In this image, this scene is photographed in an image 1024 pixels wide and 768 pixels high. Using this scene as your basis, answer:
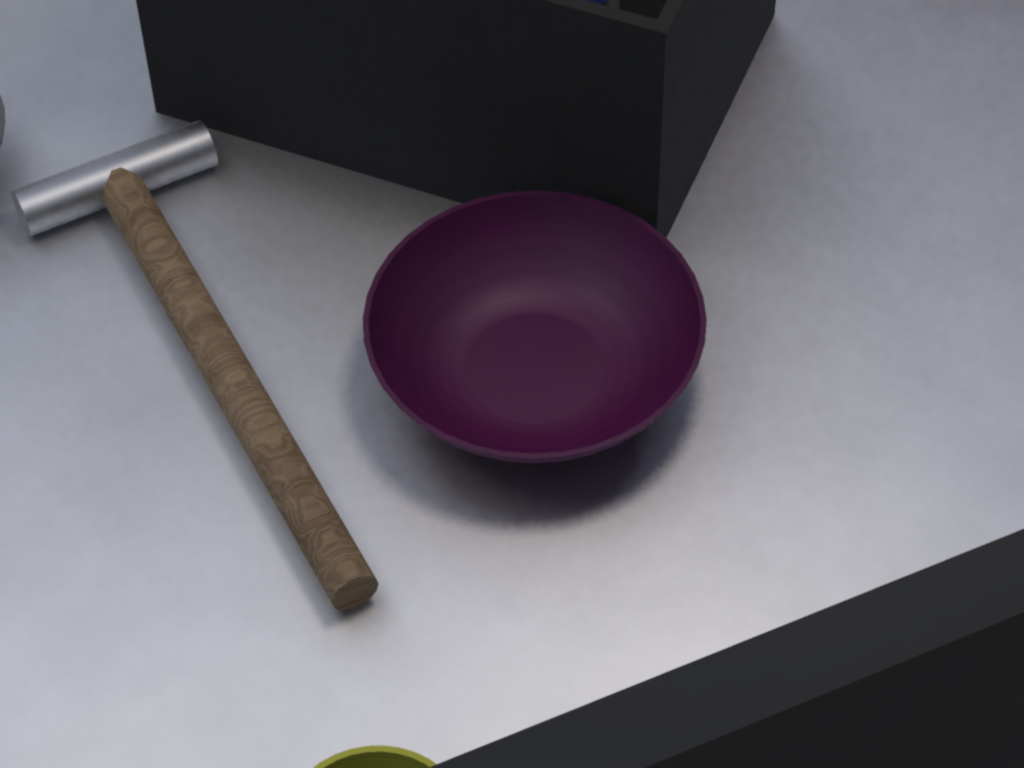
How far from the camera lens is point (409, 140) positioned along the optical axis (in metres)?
1.387

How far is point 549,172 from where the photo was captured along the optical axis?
4.467 feet

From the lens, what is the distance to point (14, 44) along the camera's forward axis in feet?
4.887

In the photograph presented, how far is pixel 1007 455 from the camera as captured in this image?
1.302m

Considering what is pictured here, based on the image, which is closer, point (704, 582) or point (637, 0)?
point (704, 582)

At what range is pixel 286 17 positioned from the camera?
1349 mm

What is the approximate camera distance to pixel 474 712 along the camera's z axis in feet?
3.987

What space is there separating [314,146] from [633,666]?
368 millimetres

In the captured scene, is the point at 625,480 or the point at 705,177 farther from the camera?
the point at 705,177

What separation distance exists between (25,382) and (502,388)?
0.814ft

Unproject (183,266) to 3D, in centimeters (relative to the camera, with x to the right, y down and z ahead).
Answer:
(-17.2, -6.2, 135.4)

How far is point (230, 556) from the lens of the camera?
127.1cm

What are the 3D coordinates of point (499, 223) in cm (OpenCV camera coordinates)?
(-0.7, -8.5, 135.9)

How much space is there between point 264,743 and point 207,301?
0.253 metres

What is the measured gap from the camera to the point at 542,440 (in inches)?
51.37

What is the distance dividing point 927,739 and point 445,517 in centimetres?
67.3

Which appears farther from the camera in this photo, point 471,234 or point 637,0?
point 637,0
